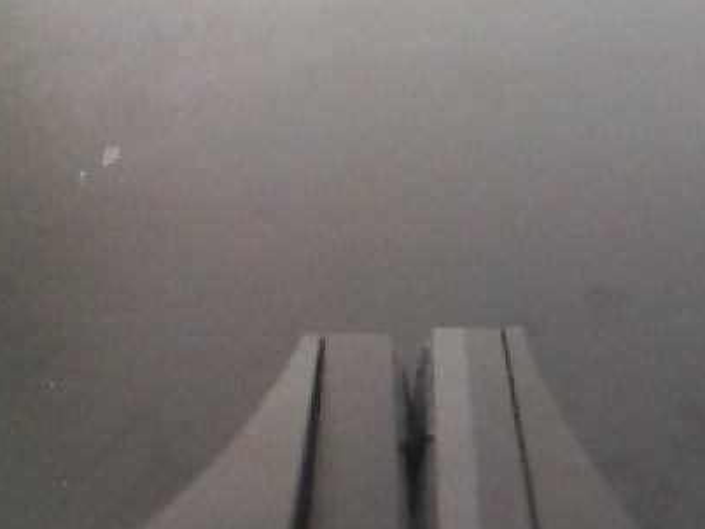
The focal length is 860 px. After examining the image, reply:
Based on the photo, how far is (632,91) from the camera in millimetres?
401

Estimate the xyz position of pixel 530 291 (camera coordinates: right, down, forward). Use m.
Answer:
(0.065, 0.010, 0.311)

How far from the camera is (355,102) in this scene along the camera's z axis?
1.371ft

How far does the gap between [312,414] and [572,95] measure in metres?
0.34

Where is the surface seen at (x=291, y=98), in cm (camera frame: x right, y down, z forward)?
(-3.1, -8.2, 42.6)

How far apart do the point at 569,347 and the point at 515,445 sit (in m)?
0.21

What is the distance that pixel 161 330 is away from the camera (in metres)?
0.32

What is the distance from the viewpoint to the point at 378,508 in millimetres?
87

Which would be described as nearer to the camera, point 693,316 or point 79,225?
point 693,316

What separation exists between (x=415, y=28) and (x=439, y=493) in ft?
1.36

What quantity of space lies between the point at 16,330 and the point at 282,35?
0.23 metres

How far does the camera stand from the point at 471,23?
0.47 m

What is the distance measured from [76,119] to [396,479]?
37.8 centimetres

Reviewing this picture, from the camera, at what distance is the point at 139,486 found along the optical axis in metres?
0.27

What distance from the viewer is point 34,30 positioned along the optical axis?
1.665 feet

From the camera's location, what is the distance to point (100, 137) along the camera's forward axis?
1.361 feet

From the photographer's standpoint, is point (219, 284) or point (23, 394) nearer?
point (23, 394)

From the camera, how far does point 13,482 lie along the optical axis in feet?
0.90

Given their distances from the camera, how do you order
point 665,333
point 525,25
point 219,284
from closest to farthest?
point 665,333, point 219,284, point 525,25

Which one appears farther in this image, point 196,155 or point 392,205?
point 196,155

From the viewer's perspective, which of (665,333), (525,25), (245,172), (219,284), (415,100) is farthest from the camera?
(525,25)

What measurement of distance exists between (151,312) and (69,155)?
0.12 metres

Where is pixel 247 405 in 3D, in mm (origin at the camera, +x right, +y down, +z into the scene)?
(-33, 45, 286)
